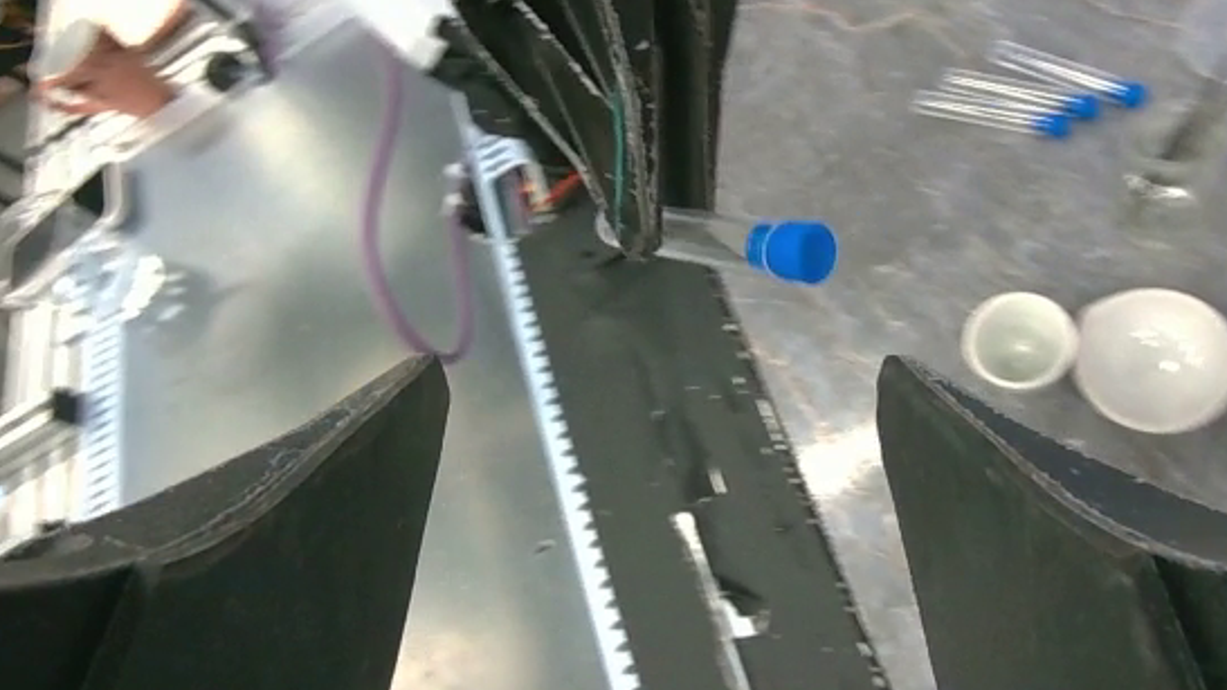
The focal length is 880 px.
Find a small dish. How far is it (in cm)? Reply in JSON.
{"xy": [1158, 358], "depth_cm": 38.6}
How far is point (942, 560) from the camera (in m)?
0.114
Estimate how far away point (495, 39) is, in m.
0.221
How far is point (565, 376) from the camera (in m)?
0.521
